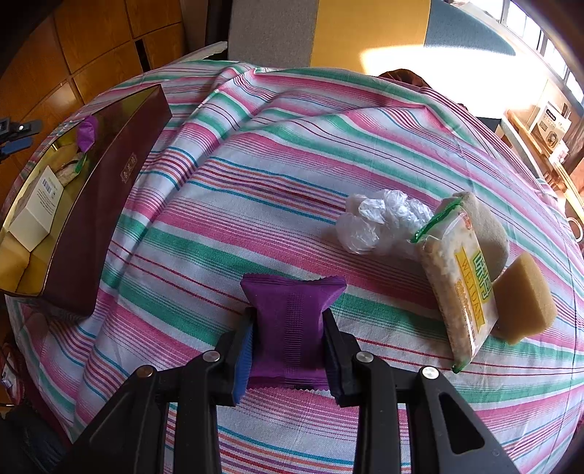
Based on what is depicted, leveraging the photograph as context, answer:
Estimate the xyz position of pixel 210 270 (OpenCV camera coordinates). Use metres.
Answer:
(-0.048, 0.010, 0.134)

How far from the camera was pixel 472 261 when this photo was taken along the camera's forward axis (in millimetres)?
102

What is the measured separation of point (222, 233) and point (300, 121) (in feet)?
0.447

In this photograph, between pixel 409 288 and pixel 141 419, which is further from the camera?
pixel 409 288

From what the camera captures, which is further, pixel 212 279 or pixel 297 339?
pixel 212 279

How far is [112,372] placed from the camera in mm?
98

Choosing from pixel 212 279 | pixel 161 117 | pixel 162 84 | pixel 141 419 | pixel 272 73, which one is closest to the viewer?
pixel 141 419

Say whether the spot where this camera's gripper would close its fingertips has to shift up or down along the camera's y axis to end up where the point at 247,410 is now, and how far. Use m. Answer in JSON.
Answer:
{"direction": "down", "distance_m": 0.048}

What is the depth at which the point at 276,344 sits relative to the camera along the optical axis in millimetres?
100

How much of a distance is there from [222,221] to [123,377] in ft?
0.421

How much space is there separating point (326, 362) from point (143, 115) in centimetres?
26.7

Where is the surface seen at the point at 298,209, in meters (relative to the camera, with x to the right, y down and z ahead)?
(0.008, -0.033, 0.159)

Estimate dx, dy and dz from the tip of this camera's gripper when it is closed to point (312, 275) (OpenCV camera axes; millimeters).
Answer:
(14, -24, 8)

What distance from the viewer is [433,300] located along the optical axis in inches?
5.12

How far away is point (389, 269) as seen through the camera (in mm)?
140

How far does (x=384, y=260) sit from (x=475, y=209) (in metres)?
0.084

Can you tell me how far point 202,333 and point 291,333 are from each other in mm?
54

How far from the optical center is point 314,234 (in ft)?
0.489

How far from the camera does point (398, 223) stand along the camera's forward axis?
114 mm

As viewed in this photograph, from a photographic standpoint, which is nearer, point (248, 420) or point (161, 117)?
point (248, 420)

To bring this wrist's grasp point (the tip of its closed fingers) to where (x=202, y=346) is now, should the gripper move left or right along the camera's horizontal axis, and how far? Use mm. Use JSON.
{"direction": "left", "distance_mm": 49}

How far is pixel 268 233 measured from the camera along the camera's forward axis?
0.486 feet

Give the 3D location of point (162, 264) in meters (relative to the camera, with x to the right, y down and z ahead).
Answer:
(-0.083, 0.006, 0.134)

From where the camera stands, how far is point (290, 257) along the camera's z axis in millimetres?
141

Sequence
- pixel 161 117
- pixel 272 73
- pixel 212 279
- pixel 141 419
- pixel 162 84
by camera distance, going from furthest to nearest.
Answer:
pixel 162 84 → pixel 272 73 → pixel 161 117 → pixel 212 279 → pixel 141 419

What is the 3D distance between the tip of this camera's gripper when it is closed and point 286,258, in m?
0.036

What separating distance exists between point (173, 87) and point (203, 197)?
33.3 centimetres
